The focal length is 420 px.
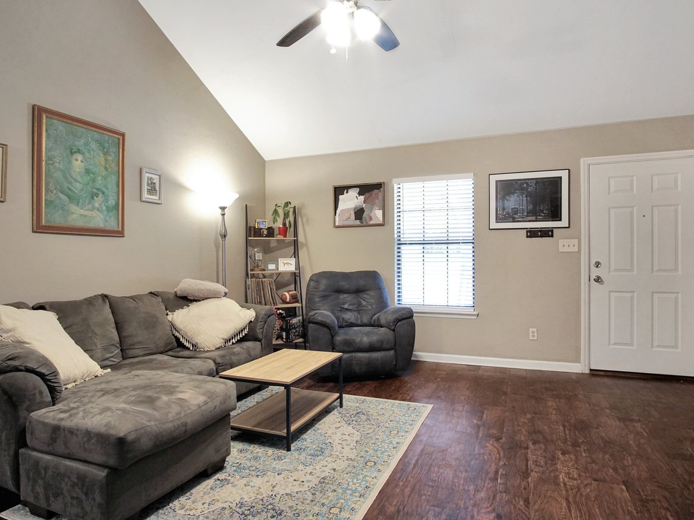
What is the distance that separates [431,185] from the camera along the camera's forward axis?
4.50 m

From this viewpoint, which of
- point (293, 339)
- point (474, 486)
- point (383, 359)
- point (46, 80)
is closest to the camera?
point (474, 486)

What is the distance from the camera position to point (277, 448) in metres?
2.41

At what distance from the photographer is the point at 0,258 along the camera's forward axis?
2.54 meters

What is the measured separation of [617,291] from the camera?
3.83 m

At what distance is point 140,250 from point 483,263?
3.19 metres

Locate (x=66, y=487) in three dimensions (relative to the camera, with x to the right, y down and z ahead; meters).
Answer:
(-1.11, 0.90, 1.68)

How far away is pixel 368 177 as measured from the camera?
15.5 ft

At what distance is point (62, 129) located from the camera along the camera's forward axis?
2.86 meters

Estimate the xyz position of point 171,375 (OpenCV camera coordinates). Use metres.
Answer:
(-0.97, 0.64, 2.33)

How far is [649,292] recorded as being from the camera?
3734 mm

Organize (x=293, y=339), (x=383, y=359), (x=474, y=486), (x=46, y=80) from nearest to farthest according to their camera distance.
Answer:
(x=474, y=486) < (x=46, y=80) < (x=383, y=359) < (x=293, y=339)

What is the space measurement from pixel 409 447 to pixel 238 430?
1028 mm

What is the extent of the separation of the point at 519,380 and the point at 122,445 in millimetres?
3195

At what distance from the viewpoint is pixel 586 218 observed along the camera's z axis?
3895mm

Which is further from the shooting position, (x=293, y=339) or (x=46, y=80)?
(x=293, y=339)

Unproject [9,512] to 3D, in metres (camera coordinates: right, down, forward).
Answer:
(-1.45, 1.09, 1.83)

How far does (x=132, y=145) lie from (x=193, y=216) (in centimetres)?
84

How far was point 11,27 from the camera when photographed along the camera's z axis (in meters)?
2.56

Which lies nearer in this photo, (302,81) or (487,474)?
(487,474)

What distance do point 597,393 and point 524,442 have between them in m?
1.30

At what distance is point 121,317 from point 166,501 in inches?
56.2
